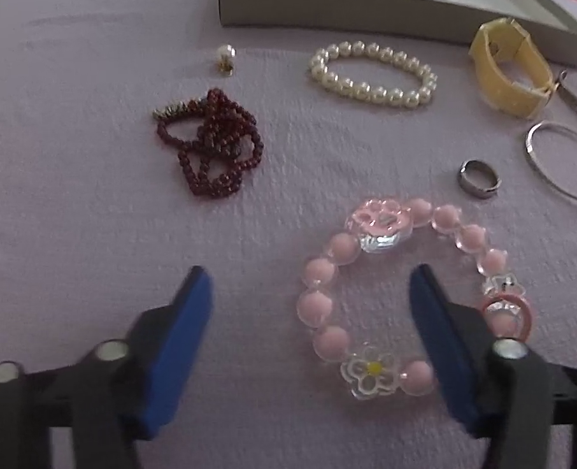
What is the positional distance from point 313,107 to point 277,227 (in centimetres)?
7.8

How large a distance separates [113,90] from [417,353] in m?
0.201

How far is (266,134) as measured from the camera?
0.181m

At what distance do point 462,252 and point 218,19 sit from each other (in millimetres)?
227

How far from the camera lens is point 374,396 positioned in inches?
4.43

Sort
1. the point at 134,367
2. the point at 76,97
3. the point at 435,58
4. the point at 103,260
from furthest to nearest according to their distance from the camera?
the point at 435,58, the point at 76,97, the point at 103,260, the point at 134,367

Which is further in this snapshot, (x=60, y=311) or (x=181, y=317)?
(x=60, y=311)

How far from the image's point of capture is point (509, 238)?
154mm

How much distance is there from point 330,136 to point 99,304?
127 millimetres

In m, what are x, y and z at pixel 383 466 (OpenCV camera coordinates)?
(0.028, 0.073, 0.104)

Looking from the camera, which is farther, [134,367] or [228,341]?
[228,341]

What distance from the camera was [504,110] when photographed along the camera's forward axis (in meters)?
0.205

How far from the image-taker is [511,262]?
0.147 meters

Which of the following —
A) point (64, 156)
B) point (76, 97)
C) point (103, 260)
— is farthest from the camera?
point (76, 97)

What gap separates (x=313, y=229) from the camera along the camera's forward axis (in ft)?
0.502

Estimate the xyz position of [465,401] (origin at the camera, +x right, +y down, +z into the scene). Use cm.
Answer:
(3.5, 3.6, 6.9)

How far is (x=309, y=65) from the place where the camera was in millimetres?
211

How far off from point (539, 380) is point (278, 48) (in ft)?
0.751

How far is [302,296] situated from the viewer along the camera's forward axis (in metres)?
0.129

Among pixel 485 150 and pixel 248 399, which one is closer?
pixel 248 399

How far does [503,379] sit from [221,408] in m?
0.082

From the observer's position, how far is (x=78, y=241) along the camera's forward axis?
0.466ft

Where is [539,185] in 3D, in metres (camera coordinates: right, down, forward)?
(0.131, -0.022, 0.173)
